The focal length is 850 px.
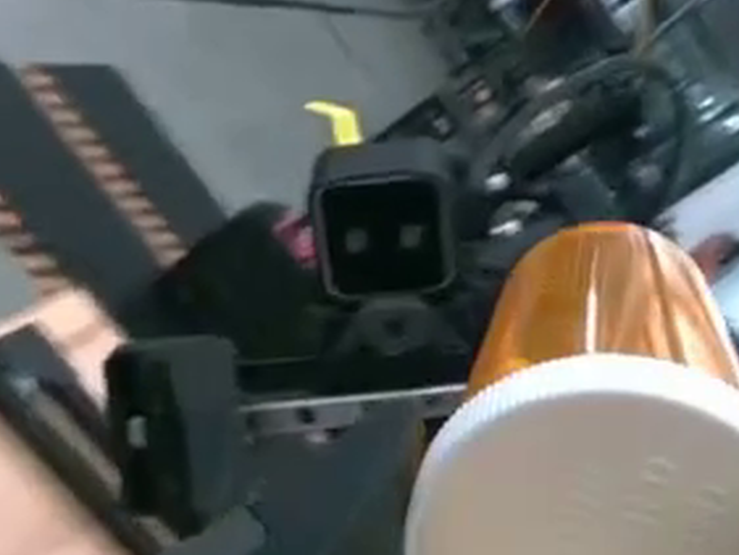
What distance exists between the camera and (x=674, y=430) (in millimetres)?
81

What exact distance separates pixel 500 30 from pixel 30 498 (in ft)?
16.605

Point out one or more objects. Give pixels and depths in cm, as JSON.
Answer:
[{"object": "white cap", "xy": [614, 540], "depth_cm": 8.5}]

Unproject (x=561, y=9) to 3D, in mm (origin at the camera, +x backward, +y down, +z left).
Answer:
(-5043, -1621, -1164)

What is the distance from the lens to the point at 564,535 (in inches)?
3.42

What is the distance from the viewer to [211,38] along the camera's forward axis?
3.850m

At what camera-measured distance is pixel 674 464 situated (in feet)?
0.269

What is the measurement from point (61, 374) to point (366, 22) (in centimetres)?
506.2

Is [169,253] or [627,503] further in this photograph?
[169,253]

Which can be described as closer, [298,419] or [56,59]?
[298,419]

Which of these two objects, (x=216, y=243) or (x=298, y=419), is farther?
(x=216, y=243)

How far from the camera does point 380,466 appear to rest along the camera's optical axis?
0.086 meters

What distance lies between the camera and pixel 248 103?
147.56 inches

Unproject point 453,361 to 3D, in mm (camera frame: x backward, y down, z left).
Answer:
(-287, 28, -29)

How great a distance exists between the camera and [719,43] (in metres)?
4.640

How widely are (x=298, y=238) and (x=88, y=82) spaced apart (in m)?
0.955

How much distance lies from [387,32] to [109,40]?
277.9 cm

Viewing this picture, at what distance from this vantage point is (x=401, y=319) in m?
0.292
